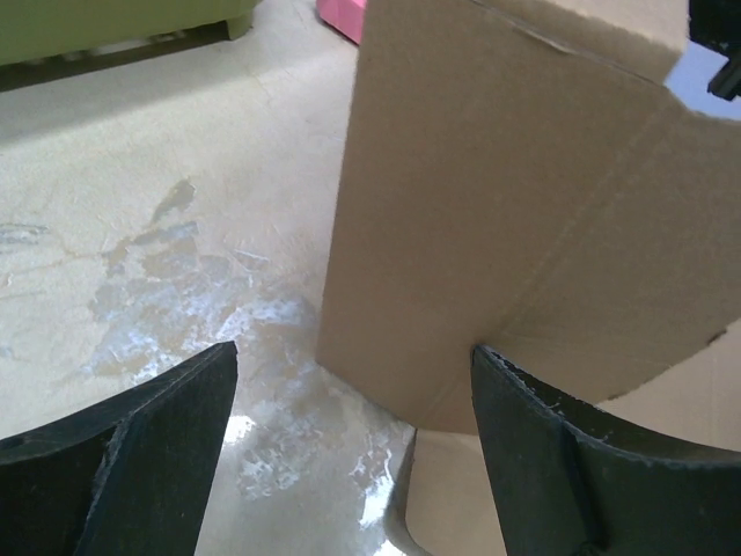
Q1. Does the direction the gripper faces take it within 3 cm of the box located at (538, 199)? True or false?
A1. false

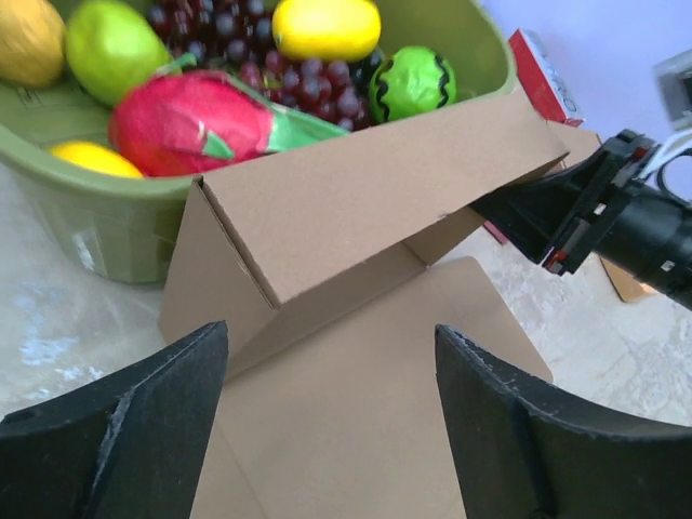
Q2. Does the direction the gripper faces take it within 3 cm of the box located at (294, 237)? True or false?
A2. true

